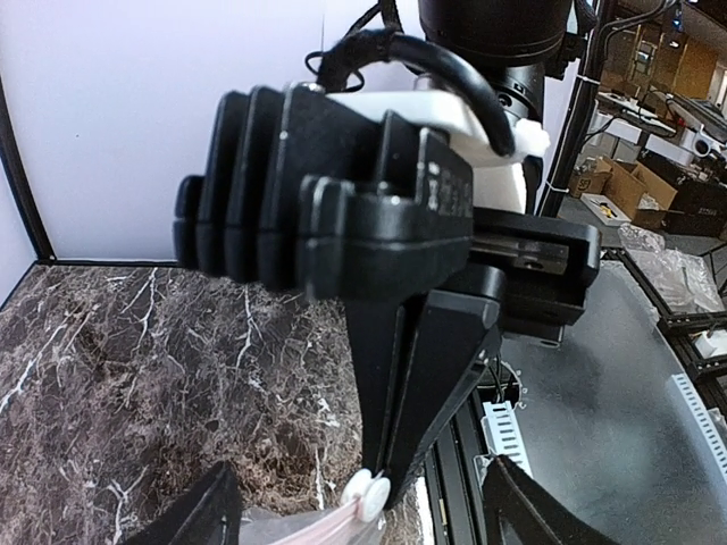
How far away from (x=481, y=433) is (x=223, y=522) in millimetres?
423

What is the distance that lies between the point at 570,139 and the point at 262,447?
0.643 m

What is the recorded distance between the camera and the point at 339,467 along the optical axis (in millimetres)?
386

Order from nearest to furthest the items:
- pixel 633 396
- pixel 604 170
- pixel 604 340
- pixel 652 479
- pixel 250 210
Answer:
pixel 250 210
pixel 652 479
pixel 633 396
pixel 604 340
pixel 604 170

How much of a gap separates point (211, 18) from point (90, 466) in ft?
1.971

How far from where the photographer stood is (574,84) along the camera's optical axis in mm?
506

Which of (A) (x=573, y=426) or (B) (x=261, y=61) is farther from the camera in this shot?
(B) (x=261, y=61)

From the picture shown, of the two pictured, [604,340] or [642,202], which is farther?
[642,202]

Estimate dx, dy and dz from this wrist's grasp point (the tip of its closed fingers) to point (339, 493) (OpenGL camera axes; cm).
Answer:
(-1.8, -17.5, -27.0)

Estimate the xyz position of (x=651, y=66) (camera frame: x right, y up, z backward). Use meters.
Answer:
(2.918, 2.033, -2.659)

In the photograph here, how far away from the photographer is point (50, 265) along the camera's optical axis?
602mm

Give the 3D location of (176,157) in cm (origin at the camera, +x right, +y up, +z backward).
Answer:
(-29.0, 19.1, -57.4)

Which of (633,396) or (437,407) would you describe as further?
(633,396)

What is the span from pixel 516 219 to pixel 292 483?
370 millimetres

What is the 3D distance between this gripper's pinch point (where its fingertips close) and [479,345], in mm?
48

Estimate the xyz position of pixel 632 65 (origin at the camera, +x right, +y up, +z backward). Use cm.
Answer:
(273.8, 205.2, -276.7)

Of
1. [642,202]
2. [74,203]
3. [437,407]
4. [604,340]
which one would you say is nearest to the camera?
[437,407]

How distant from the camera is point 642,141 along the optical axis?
1.669 feet

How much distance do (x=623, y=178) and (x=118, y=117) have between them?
3337 mm

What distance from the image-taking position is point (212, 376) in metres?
0.464

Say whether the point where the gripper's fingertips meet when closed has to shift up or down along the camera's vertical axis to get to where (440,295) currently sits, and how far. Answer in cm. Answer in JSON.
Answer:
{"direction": "up", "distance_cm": 4.8}

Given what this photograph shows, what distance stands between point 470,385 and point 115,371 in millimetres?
486

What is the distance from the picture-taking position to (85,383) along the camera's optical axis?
425 mm

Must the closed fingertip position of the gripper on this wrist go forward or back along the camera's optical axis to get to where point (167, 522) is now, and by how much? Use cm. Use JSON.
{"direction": "back", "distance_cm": 3.3}

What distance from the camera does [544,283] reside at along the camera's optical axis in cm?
11.6

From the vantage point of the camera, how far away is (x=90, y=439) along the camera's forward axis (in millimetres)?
366

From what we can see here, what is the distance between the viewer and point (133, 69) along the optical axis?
0.476m
